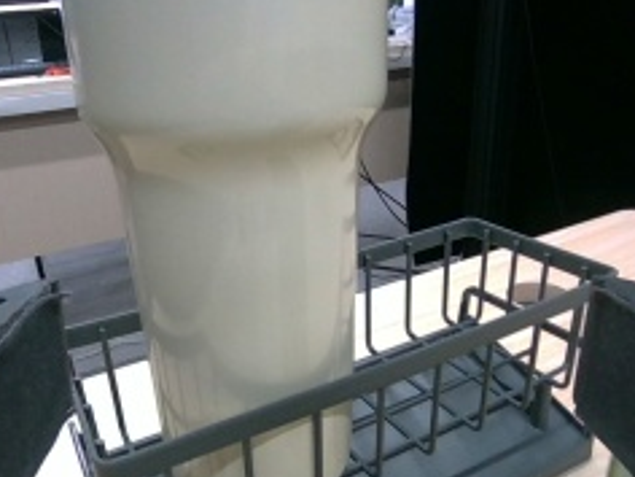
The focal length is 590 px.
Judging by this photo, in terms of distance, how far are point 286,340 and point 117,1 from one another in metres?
0.109

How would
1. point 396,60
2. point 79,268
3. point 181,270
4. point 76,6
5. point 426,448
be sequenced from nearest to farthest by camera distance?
1. point 76,6
2. point 181,270
3. point 426,448
4. point 396,60
5. point 79,268

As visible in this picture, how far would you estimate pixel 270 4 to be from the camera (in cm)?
14.4

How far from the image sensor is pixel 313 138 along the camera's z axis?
16.4 cm

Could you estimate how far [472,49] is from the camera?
58.21 inches

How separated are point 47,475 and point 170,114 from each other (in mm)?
241

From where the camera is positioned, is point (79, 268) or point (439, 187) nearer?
point (439, 187)

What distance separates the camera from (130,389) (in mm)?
365

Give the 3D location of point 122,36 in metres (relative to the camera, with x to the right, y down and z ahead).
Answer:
(-0.049, -0.050, 0.145)

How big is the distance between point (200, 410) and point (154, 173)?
0.083 meters

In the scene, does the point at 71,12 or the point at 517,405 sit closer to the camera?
the point at 71,12

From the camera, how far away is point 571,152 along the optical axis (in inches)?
56.14

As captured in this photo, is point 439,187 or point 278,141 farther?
point 439,187

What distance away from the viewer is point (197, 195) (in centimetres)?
16.5

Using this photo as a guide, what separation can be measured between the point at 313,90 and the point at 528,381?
0.205 meters

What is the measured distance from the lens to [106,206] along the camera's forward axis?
1470 mm

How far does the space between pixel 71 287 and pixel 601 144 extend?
1.790 meters

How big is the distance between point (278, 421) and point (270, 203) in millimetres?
73

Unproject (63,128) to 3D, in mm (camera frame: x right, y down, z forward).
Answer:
(-604, -262, 1353)

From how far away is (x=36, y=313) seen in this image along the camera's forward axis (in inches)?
3.31

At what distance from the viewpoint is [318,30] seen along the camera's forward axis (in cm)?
15.2

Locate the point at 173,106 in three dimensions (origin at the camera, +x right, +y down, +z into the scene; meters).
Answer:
(-0.037, -0.033, 0.148)

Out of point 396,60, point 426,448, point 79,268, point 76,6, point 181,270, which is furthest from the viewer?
point 79,268
